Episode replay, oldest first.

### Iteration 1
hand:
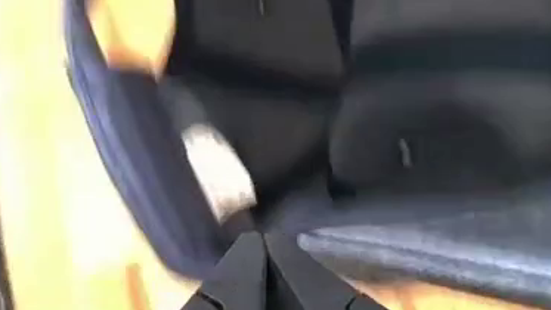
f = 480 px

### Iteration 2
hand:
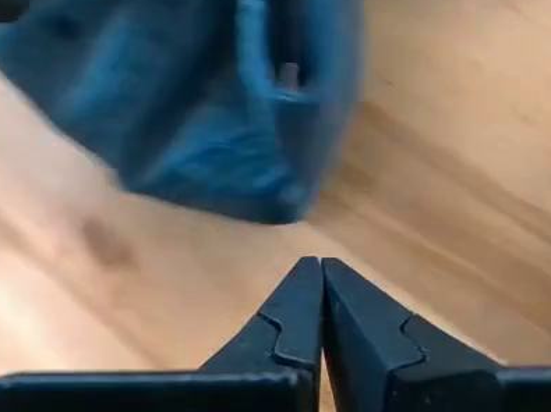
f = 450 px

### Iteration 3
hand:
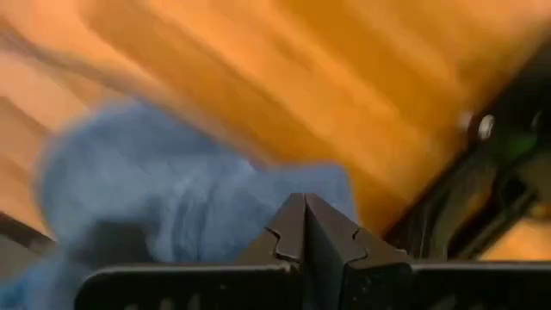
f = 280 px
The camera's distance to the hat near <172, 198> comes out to 9.2 in.
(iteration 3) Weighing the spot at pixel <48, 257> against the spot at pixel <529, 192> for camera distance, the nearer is the spot at pixel <529, 192>.
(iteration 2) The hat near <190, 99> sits 6.8 in from the camera.
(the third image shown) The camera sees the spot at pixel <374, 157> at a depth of 9.6 in.
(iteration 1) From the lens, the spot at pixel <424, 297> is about 9.3 in away.
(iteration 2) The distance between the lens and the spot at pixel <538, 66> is 6.4 in.
